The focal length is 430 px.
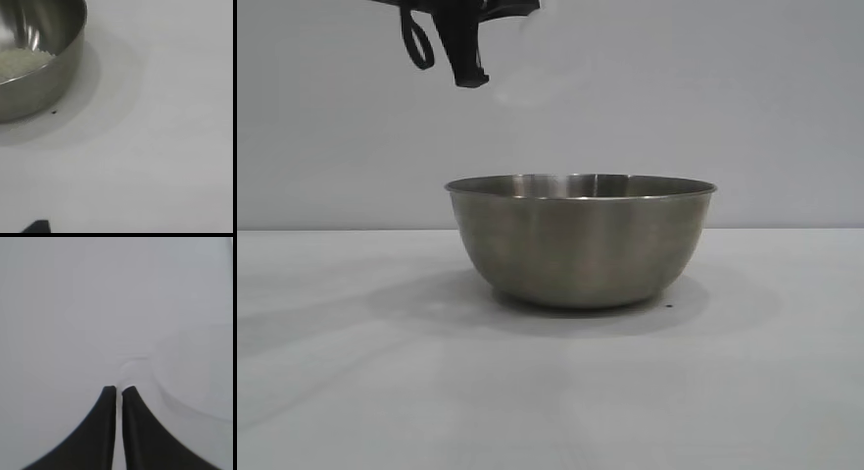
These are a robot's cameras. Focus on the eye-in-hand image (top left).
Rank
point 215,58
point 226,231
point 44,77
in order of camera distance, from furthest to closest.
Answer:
1. point 215,58
2. point 44,77
3. point 226,231

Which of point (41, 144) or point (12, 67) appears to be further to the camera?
point (12, 67)

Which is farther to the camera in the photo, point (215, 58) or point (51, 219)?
point (215, 58)

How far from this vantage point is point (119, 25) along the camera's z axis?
0.575 m

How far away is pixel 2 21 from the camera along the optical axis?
0.538 metres

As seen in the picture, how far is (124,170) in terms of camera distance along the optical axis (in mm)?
407

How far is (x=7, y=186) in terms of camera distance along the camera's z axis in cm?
41.1

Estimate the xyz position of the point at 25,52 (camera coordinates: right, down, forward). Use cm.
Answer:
(-10.7, -7.6, 53.7)

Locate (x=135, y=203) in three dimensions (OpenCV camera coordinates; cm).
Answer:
(1.7, 7.8, 38.1)

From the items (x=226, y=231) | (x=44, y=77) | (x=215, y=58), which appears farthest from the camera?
(x=215, y=58)

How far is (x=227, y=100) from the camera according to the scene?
1.498 feet

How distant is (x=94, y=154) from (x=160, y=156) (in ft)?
0.214

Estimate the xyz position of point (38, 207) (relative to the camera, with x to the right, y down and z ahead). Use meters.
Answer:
(-0.068, 0.081, 0.391)

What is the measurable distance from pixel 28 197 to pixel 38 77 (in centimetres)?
11.1

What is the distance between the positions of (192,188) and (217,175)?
0.028 meters

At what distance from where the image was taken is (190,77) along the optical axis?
49.0 cm

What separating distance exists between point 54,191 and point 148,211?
9.0 cm

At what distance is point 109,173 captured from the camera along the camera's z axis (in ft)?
1.338

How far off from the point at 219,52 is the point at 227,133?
0.133m

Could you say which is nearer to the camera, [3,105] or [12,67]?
[3,105]

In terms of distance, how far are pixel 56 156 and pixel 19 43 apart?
6.98 inches

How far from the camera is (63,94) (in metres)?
0.493

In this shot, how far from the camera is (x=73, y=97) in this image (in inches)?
19.17
